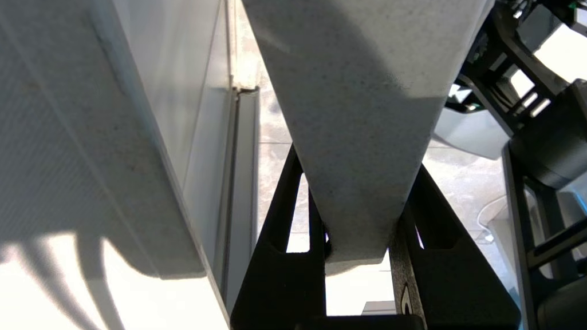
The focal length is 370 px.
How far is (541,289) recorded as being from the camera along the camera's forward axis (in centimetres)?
40.0

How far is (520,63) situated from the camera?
57.4 centimetres

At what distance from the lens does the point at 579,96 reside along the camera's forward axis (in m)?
0.475

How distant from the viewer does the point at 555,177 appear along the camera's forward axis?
0.533m

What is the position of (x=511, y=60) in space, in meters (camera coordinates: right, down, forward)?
(0.375, -0.180, 0.597)

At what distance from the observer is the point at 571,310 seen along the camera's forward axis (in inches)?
13.96

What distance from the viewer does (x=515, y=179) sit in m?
0.543

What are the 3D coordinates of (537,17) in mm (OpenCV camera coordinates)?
(491, -296, 690)

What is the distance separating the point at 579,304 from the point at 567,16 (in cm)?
50.9

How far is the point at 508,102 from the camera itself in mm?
628

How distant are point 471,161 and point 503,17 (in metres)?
0.648

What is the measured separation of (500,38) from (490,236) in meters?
1.134

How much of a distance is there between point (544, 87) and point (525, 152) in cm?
10.3

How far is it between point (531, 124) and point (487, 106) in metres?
0.088

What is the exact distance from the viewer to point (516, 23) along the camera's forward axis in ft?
2.066

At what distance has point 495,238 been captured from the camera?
143.8 cm

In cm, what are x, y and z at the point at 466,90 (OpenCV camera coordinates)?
(36.2, -15.6, 73.5)

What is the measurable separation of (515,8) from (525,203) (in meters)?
0.395
